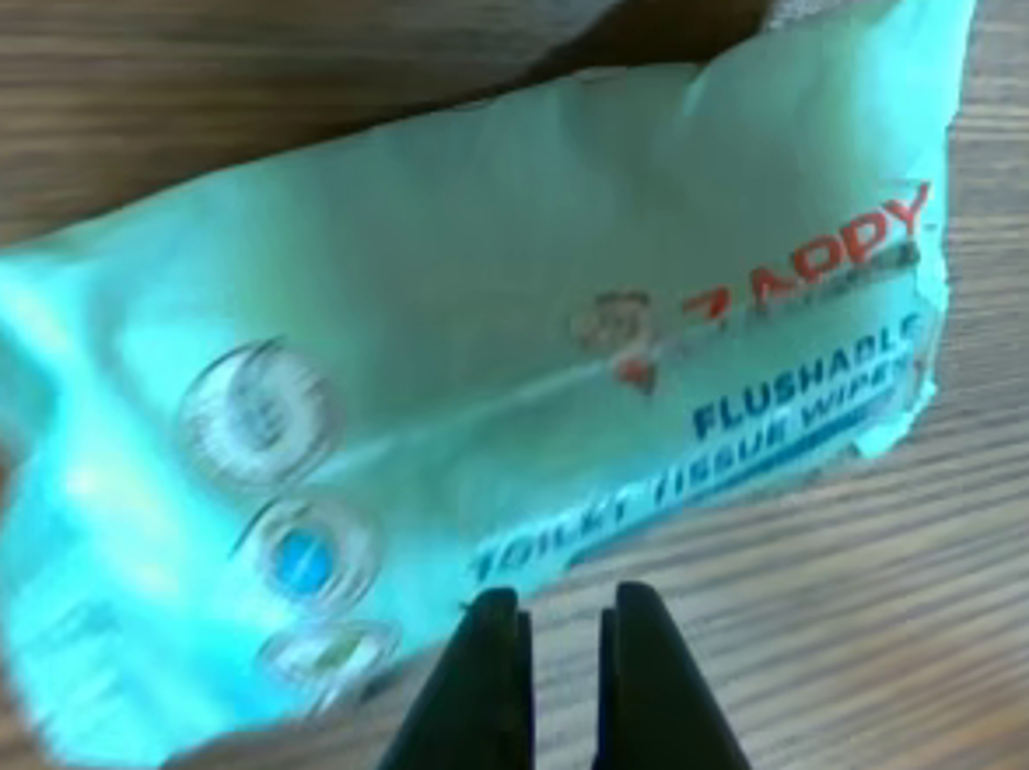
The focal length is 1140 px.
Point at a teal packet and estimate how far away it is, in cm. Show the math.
Position in the image: (519, 323)
Endpoints: (416, 121), (570, 564)
Span in pixels = √((570 - 416)² + (564 - 121)²) = 469 px
True span ≈ 5.1 cm
Depth = focal length · true span / span in pixels = 1140 · 5.1 / 469 = 12.4 cm
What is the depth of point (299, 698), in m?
0.118
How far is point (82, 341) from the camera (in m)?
0.098
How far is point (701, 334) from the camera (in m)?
0.127
